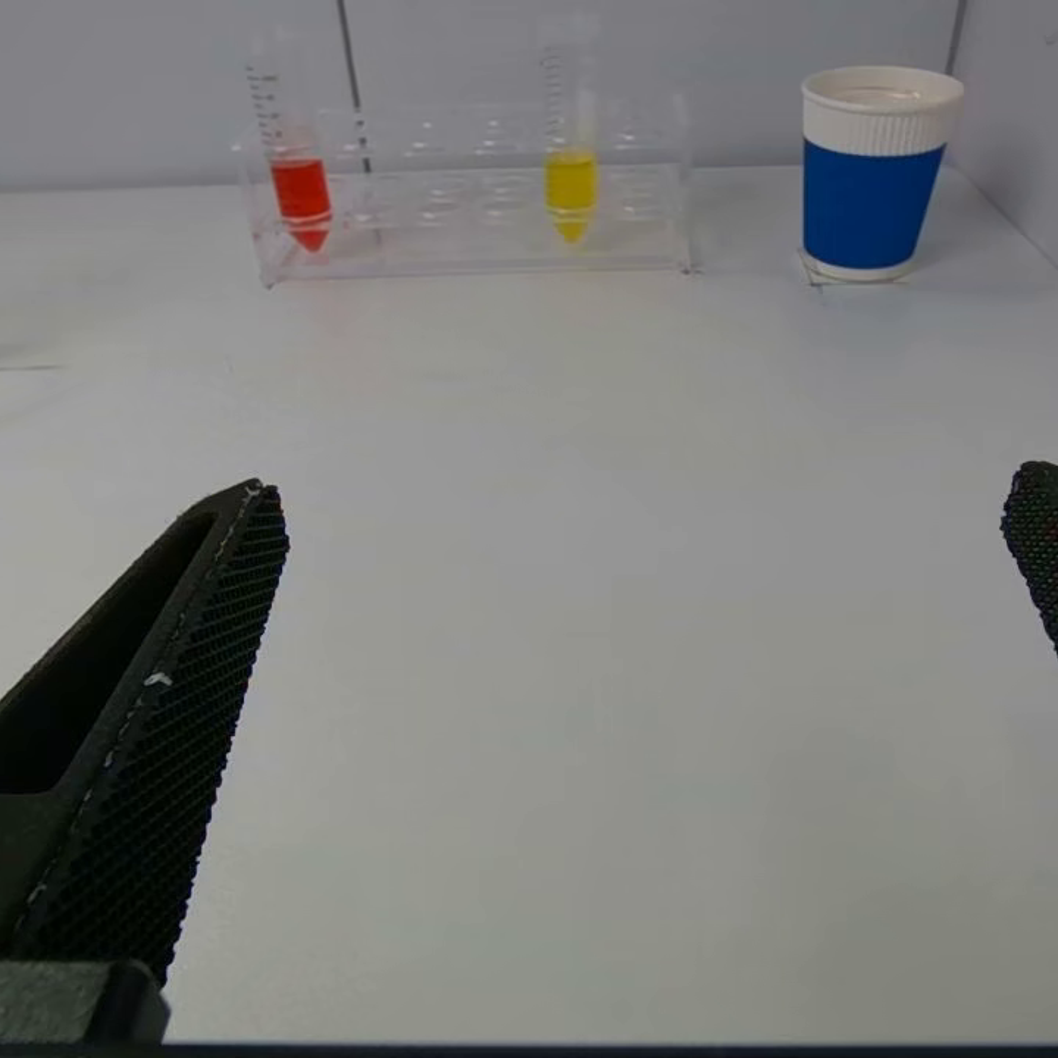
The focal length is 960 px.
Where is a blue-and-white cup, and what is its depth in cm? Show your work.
Pixel: (880, 108)
Edges: (883, 66), (883, 279)
Size in the image = 279 - 66 = 213 px
True size ≈ 10.8 cm
Depth = focal length * true size / size in the image = 960 * 10.8 / 213 = 48.7 cm
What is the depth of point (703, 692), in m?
0.286
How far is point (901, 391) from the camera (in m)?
0.418
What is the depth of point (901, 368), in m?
0.434
